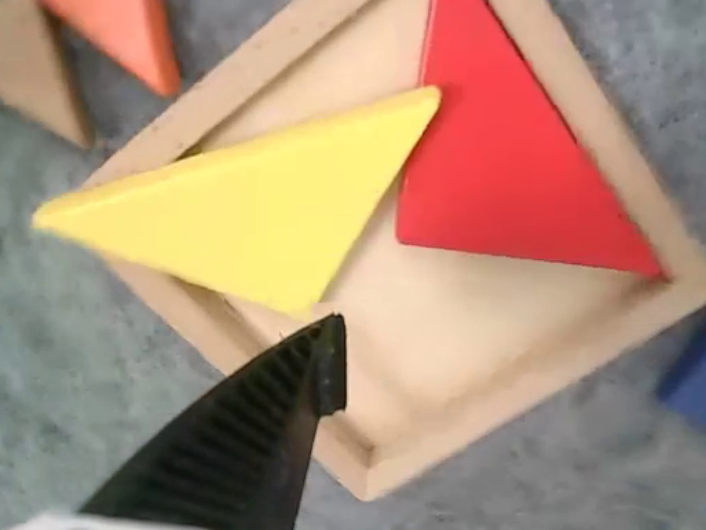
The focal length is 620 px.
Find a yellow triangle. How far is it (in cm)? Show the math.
Pixel: (253, 208)
Endpoints: (232, 146), (283, 313)
Size in pixels = √((283 - 232)² + (313 - 146)²) = 175 px
True size ≈ 4.6 cm
Depth = focal length × true size / size in pixels = 620 × 4.6 / 175 = 16.3 cm
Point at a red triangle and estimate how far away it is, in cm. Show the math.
Pixel: (503, 170)
Endpoints: (396, 211), (555, 106)
Size in pixels = √((555 - 396)² + (211 - 106)²) = 191 px
True size ≈ 4.5 cm
Depth = focal length × true size / size in pixels = 620 × 4.5 / 191 = 14.6 cm
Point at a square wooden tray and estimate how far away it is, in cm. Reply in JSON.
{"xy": [585, 113], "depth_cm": 14.7}
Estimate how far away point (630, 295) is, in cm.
17.0
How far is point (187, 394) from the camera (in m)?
0.189
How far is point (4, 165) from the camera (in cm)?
16.6
